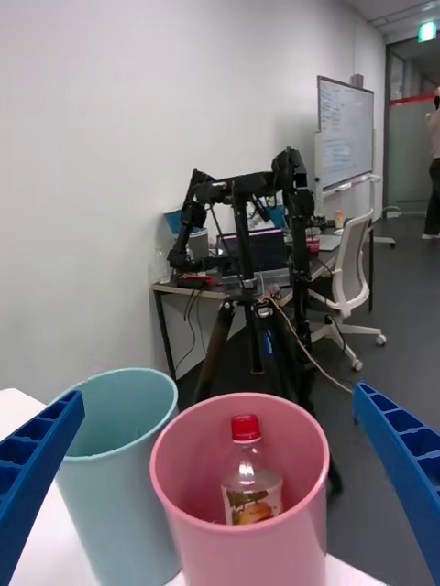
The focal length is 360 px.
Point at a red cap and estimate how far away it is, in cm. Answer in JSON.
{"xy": [242, 428], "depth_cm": 38.9}
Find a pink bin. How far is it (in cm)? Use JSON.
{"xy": [187, 464], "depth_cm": 39.2}
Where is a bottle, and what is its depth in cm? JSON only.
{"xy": [249, 487], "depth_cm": 36.0}
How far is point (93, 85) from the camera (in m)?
1.619
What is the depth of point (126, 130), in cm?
178.3
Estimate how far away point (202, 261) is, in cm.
119.4
